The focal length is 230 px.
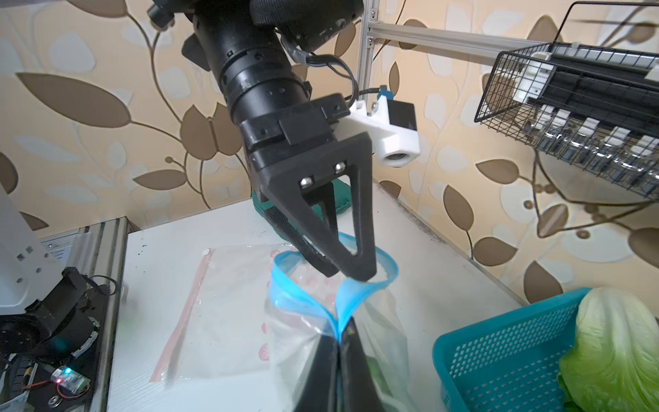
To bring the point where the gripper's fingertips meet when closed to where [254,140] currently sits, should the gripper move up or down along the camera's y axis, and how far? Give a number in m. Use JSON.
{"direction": "up", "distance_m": 0.082}

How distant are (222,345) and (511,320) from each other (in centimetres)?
47.6

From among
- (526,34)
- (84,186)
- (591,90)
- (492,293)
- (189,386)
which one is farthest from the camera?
(84,186)

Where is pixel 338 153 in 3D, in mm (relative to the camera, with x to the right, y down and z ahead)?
(2, -26, 135)

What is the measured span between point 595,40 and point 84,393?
89.1cm

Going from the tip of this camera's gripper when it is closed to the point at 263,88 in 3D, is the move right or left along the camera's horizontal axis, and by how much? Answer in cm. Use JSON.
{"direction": "left", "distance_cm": 4.6}

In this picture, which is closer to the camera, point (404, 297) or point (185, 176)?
point (404, 297)

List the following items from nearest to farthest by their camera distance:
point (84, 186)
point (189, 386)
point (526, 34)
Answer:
point (189, 386) < point (526, 34) < point (84, 186)

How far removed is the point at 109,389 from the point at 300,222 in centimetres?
46.8

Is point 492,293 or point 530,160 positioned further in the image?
point 492,293

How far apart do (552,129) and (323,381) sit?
0.366 meters

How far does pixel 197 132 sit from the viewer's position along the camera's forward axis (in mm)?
617

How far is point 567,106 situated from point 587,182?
8.42 inches

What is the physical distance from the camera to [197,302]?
0.461 metres

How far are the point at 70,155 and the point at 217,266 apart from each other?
0.397 meters

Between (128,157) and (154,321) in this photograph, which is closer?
(154,321)

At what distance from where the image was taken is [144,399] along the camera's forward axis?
0.343 m

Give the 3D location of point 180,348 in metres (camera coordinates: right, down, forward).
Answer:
(-0.267, 0.236, 0.398)

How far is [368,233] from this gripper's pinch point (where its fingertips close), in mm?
65

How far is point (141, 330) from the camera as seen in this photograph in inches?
16.43

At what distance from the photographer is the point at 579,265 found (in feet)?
1.388

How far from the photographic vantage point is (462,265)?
1.855 ft

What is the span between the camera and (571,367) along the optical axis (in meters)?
0.345

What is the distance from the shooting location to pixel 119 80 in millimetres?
496

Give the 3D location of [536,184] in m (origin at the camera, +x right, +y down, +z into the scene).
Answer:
(0.392, -0.030, 0.448)

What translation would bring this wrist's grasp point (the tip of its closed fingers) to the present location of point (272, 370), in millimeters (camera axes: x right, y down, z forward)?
(-102, 205, 279)

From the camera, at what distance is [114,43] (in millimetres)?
466
